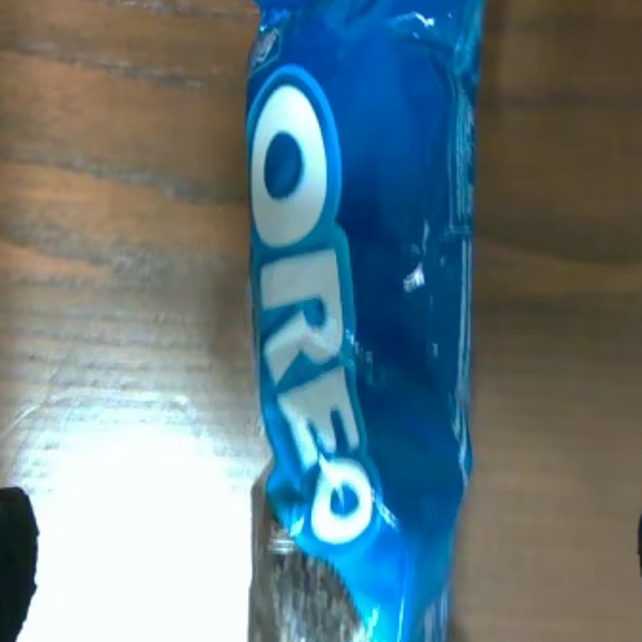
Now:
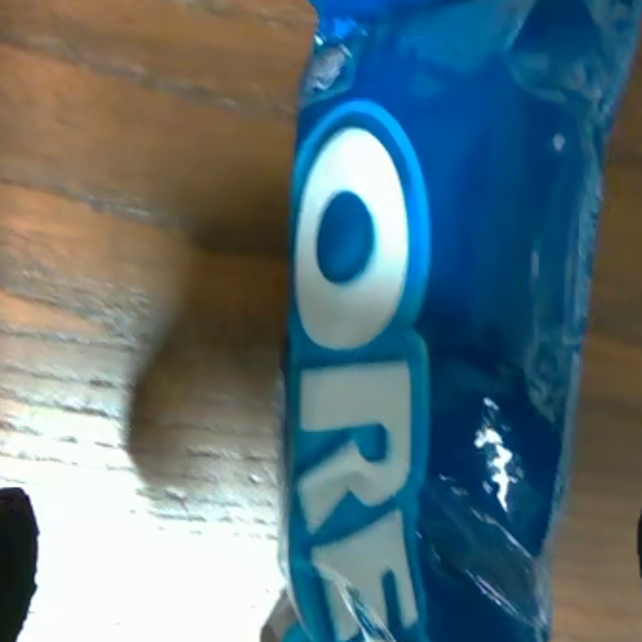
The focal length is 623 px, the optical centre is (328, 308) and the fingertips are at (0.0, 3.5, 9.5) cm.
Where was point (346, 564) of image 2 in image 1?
[303, 404]
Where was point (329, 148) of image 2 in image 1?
[269, 103]
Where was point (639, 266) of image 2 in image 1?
[533, 187]
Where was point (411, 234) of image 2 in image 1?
[329, 155]
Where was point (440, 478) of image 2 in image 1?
[367, 336]
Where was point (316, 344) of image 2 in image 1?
[268, 246]
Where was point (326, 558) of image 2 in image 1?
[288, 403]
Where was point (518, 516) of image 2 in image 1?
[432, 357]
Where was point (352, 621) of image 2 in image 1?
[313, 450]
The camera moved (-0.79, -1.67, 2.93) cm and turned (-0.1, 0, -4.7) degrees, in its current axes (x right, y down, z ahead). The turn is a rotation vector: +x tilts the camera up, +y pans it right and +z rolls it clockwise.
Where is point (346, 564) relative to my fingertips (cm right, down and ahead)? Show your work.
Same point in image 1: (303, 404)
Lens distortion: small
Without the rotation = (303, 404) rotated by (0.1, 0, 4.7) degrees = (295, 401)
Parallax in y = 401 - 564 = -163 px
Pixels from centre = 401 - 308 = 93 px
Depth = (focal length * move down - pixels from centre * move ahead) / parallax = (623 * (-1.67) - 93 * 2.93) / (-163) = (-1040.41 - 272.49) / (-163) = -1312.9 / (-163) = 8.1 cm
Right of the camera = (x - centre x) * depth / focal length = (346 - 328) * 8.1 / 623 = 0.2 cm
Down from the camera = (y - centre y) * depth / focal length = (564 - 308) * 8.1 / 623 = 3.3 cm
Offset = (right, down, depth) - fingertips = (0.2, 3.3, 8.1) - (0.0, 3.5, 9.5) = (0.2, -0.2, -1.4) cm
Would closing now pinch that exact spot? yes
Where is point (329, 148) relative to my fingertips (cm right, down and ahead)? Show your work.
Same point in image 1: (269, 103)
Lens distortion: small
Without the rotation = (269, 103) rotated by (0.1, 0, 4.7) degrees = (286, 98)
Parallax in y = 98 - 148 = -50 px
Pixels from centre = 98 - 308 = -210 px
Depth = (focal length * move down - pixels from centre * move ahead) / parallax = (623 * (-1.67) - (-210) * 2.93) / (-50) = (-1040.41 - (-615.3)) / (-50) = -425.11 / (-50) = 8.5 cm
Right of the camera = (x - centre x) * depth / focal length = (329 - 328) * 8.5 / 623 = 0.0 cm
Down from the camera = (y - centre y) * depth / focal length = (148 - 308) * 8.5 / 623 = -2.2 cm
Offset = (right, down, depth) - fingertips = (0.0, -2.2, 8.5) - (0.0, 3.5, 9.5) = (0.0, -5.7, -1.0) cm
Would closing now pinch that exact spot? no
